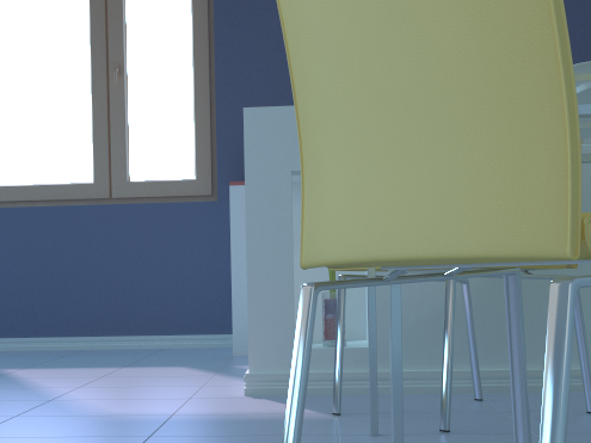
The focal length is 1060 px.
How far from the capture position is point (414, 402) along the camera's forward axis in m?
2.70

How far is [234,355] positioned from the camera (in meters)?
4.53

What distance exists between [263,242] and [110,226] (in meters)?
2.37

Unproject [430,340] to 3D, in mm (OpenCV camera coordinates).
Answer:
(368, 328, 2926)

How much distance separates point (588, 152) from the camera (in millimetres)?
2946

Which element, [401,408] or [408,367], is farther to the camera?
[408,367]

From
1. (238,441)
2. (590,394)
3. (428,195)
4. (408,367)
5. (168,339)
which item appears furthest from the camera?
(168,339)

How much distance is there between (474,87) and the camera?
1.01 metres

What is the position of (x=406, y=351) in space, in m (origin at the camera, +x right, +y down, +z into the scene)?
(0.30, 0.36, 2.92)

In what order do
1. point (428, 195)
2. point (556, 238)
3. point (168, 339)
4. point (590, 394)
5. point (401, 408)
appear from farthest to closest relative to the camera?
point (168, 339)
point (590, 394)
point (401, 408)
point (428, 195)
point (556, 238)

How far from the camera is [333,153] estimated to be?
1.17 metres

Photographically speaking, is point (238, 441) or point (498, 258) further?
point (238, 441)

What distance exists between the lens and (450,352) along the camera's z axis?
218 centimetres

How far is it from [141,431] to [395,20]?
4.58 ft

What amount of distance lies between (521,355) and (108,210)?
154 inches

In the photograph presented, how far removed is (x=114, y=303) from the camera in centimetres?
515

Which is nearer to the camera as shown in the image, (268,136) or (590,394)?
(590,394)

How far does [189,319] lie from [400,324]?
370cm

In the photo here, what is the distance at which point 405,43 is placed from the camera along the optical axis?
106 cm

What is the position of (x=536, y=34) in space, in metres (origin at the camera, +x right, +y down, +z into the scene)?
(0.21, -0.16, 0.97)

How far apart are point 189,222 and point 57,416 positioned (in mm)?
2691

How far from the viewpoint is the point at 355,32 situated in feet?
3.64

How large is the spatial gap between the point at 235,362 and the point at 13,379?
948 mm
